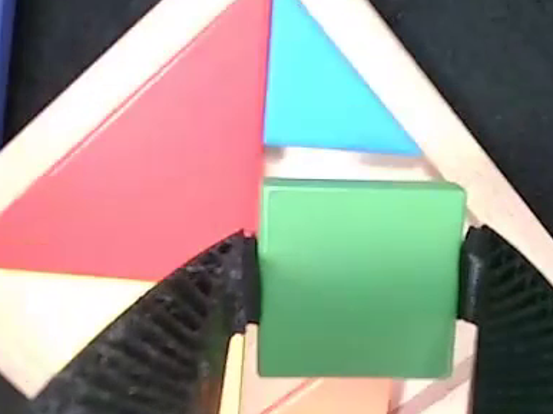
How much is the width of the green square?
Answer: 0.04 meters.
